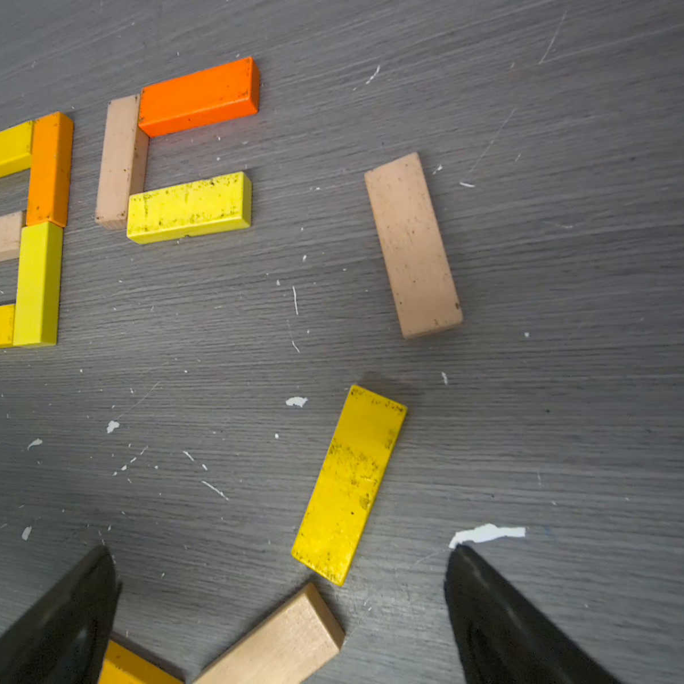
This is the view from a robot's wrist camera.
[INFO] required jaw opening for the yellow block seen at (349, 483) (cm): 3.1
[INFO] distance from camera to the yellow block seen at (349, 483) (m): 0.197
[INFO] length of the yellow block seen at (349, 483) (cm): 9.2
